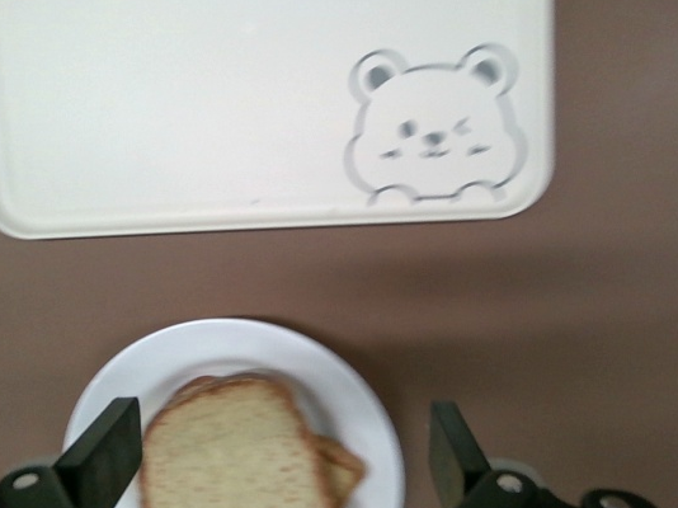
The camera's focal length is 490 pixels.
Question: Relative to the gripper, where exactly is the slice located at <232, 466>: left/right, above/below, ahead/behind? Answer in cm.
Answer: left by 4.6 cm; down by 10.8 cm; forward by 14.2 cm

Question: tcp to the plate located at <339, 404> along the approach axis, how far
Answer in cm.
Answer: about 15.1 cm

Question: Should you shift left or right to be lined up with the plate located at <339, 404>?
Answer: right

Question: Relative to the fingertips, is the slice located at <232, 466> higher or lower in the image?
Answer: lower

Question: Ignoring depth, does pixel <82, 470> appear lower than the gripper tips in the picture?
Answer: yes

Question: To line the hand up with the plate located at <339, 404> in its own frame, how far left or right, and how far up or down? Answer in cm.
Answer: right by 2.4 cm; down by 7.0 cm

